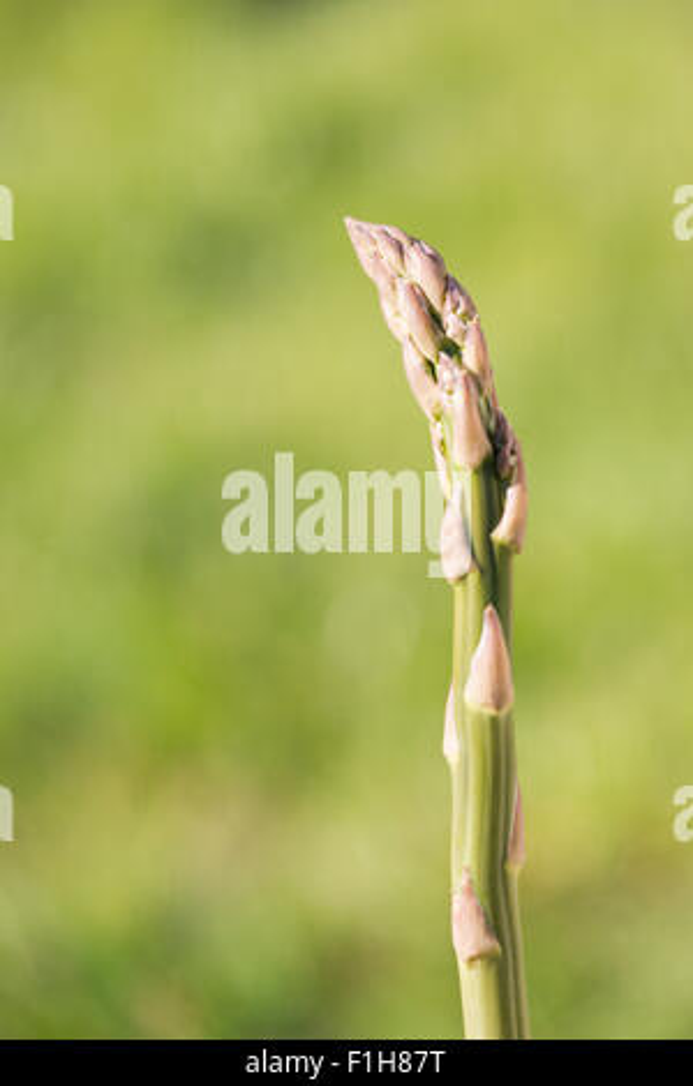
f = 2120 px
Distance to point <398, 303> exceeds distance to the asparagus spear near <479, 608> by how much? Report lengths in centimeters. Answer in JSON.
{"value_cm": 6.5}
Please tell me the depth of point <477, 826> as seen from the camera. Report lengths in centimeters. Answer in JSON.
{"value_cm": 39.1}
From this vantage point, how far off is the pointed bract near <490, 668>? Report lengths in centimeters. Answer in JSON.
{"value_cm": 38.8}
the depth at point <486, 708>? Report lengths in centimeters. Answer in JSON.
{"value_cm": 39.0}
At what distance from the camera does point <451, 347> appear? Report lengths in centimeters. Answer in JSON.
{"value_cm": 44.6}
